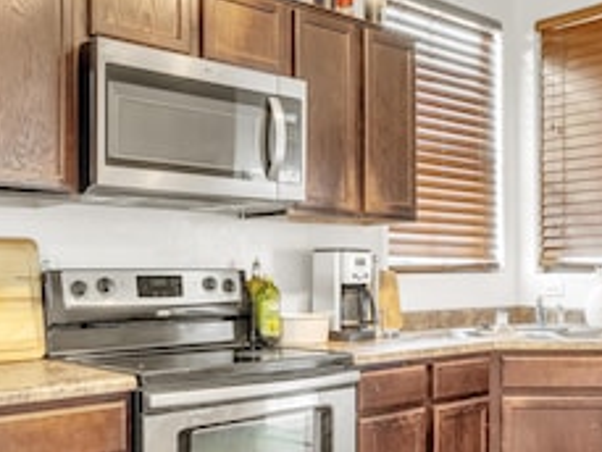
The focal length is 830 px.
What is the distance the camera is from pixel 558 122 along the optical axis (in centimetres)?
430

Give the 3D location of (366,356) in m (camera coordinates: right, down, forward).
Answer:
(0.23, 0.45, 2.80)

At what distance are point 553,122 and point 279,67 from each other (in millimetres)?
1916

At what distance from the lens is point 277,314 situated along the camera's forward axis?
3.06 meters

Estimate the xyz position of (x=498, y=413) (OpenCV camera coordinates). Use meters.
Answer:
(0.79, 0.75, 3.19)

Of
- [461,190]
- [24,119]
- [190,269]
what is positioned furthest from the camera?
[461,190]

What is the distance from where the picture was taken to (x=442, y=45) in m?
4.16

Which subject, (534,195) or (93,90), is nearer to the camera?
(93,90)

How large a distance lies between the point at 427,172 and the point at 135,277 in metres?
1.73

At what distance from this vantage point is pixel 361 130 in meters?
3.26

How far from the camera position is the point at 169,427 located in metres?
2.18

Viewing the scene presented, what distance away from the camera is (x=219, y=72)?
2.70 meters

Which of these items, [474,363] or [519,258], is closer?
[474,363]

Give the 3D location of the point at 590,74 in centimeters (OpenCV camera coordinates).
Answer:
(147, -76, 418)

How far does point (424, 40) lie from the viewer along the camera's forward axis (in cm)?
408

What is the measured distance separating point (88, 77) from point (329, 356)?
1.11m

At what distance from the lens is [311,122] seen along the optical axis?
3.10 meters

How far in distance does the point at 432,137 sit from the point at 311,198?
1.19m

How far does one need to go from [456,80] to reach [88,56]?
2.22 meters

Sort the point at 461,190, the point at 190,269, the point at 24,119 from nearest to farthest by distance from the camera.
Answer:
the point at 24,119 < the point at 190,269 < the point at 461,190

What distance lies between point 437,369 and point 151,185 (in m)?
1.26

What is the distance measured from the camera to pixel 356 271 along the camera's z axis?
3332 millimetres

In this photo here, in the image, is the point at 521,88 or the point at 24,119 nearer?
the point at 24,119
